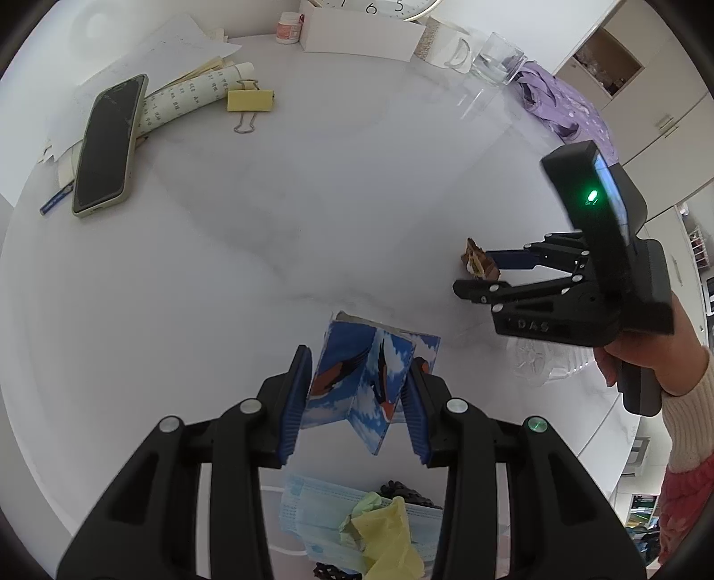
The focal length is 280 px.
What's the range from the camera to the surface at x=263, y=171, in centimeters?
21.8 cm.

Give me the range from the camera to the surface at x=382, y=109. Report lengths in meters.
0.283 m.

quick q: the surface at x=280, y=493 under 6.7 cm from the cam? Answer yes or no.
No.

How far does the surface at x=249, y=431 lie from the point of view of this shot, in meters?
0.066 m.

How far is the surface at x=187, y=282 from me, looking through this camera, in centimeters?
17.6 cm.

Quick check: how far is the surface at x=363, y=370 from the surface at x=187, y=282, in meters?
0.146 m.

